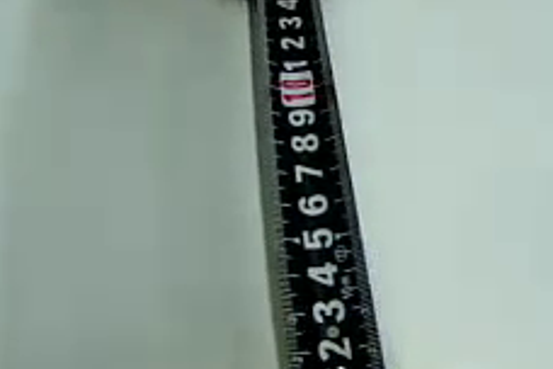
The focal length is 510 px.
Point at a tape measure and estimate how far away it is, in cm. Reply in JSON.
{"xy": [333, 353], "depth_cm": 12.0}
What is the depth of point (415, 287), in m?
0.14
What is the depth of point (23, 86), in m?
0.17
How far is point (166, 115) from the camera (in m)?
0.17
